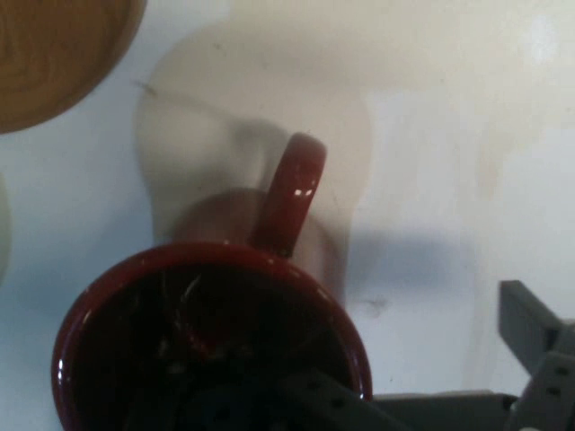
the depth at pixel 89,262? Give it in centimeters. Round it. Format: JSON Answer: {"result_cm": 26}
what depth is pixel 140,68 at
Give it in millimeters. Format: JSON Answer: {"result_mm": 231}
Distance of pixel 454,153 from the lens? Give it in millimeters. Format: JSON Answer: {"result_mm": 237}
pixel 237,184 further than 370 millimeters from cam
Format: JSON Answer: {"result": false}
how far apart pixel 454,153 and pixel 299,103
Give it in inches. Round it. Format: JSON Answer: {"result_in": 3}
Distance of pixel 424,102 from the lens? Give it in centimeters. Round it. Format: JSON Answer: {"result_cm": 23}
